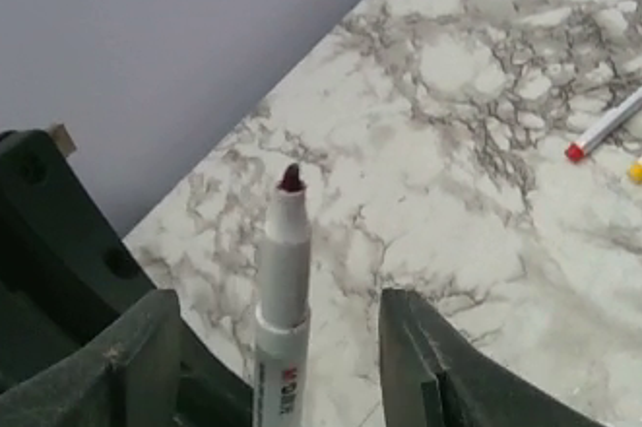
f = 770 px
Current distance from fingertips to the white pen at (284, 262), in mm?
25 mm

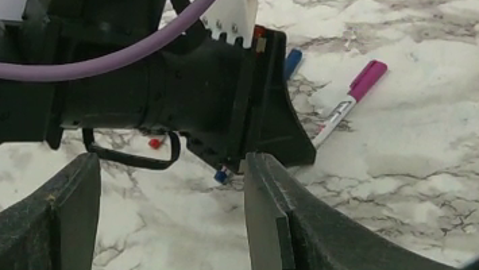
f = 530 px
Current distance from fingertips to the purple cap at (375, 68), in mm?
332 mm

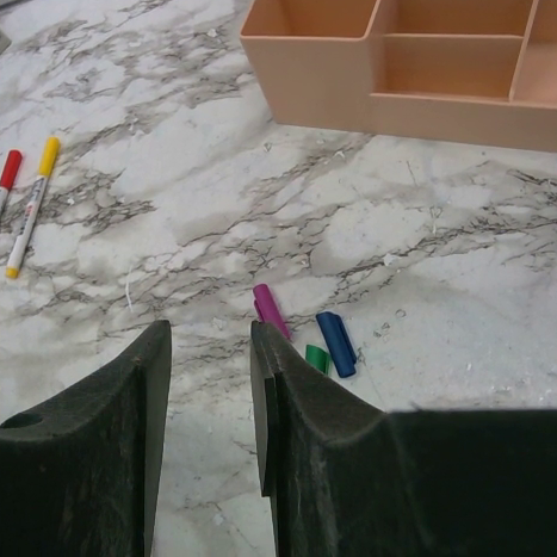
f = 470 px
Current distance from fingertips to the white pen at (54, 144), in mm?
365 mm

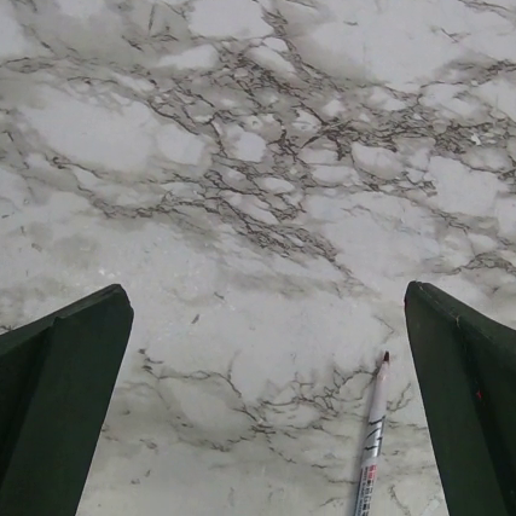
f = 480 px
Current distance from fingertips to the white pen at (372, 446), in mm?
187 mm

